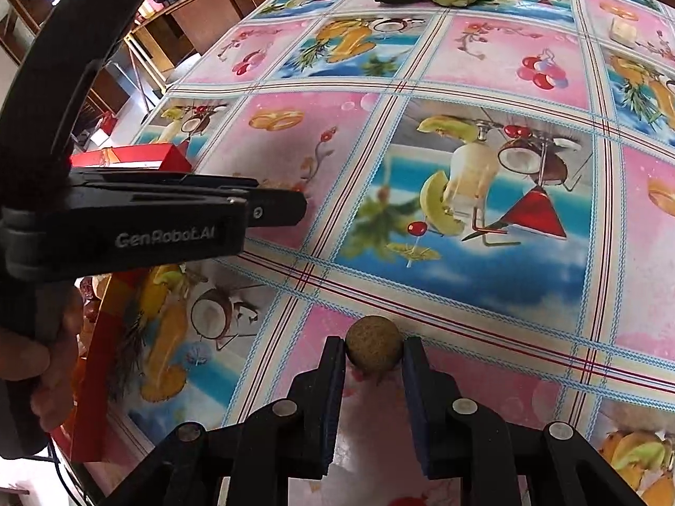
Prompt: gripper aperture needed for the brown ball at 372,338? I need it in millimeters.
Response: 21 mm

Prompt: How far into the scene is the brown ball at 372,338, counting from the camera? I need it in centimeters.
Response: 11.4 cm

